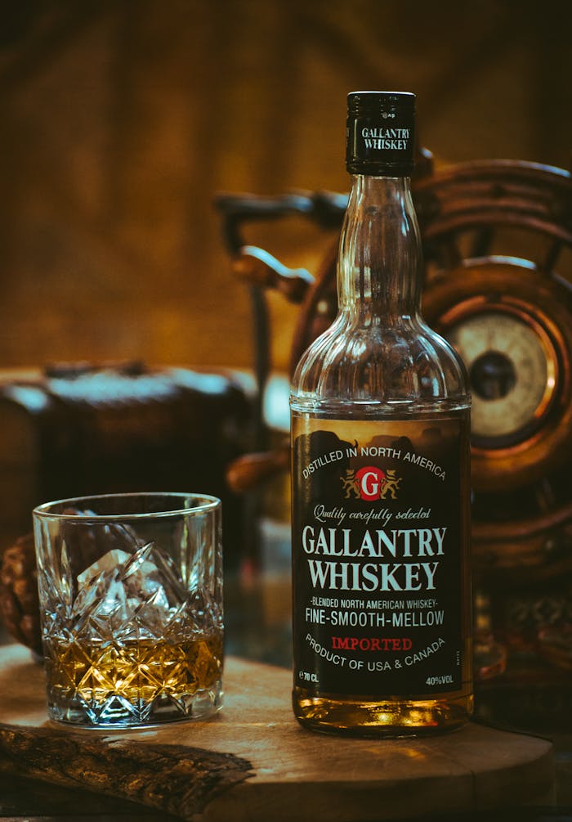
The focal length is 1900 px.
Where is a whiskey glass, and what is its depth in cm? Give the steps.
Pixel: (131, 608)
Edges: (128, 494), (135, 725)
Size in the image = sqrt((135 - 128)**2 + (725 - 494)**2) = 231 px
Actual size ~ 10.7 cm
Distance = focal length * actual size / size in the image = 1900 * 10.7 / 231 = 88.0 cm
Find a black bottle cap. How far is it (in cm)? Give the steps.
Pixel: (381, 133)
Edges: (379, 176), (382, 92)
Size in the image = sqrt((382 - 379)**2 + (176 - 92)**2) = 84 px
Actual size ~ 3.7 cm
Distance = focal length * actual size / size in the image = 1900 * 3.7 / 84 = 83.7 cm
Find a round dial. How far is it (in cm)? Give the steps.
Pixel: (506, 374)
Edges: (496, 310), (516, 442)
Size in the image = sqrt((516 - 496)**2 + (442 - 310)**2) = 134 px
Actual size ~ 7.1 cm
Distance = focal length * actual size / size in the image = 1900 * 7.1 / 134 = 100.7 cm
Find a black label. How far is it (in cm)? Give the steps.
Pixel: (378, 557)
Edges: (376, 422), (378, 695)
Size in the image = sqrt((378 - 376)**2 + (695 - 422)**2) = 273 px
Actual size ~ 12.0 cm
Distance = focal length * actual size / size in the image = 1900 * 12.0 / 273 = 83.5 cm
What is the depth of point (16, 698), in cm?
91.5
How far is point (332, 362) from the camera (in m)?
0.852
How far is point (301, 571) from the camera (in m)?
0.850
